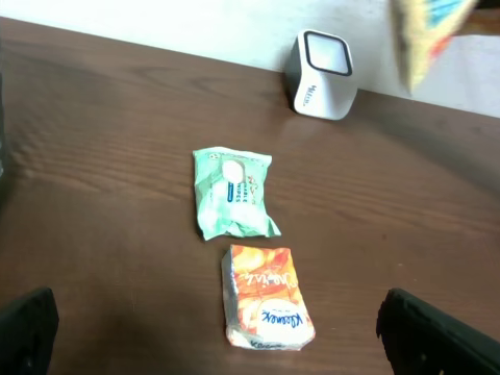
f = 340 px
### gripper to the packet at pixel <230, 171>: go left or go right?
right

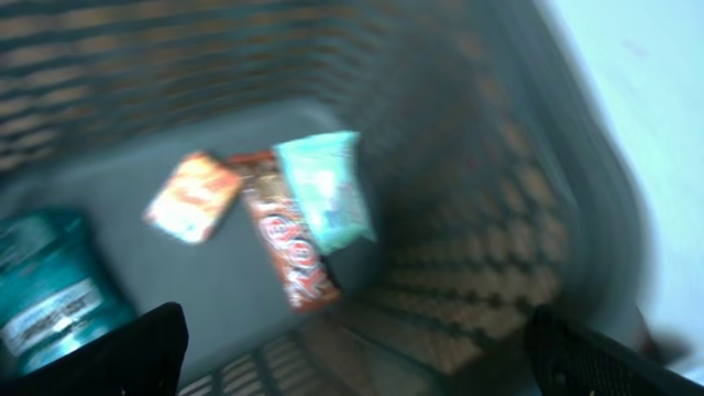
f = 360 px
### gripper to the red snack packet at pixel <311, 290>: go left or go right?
left

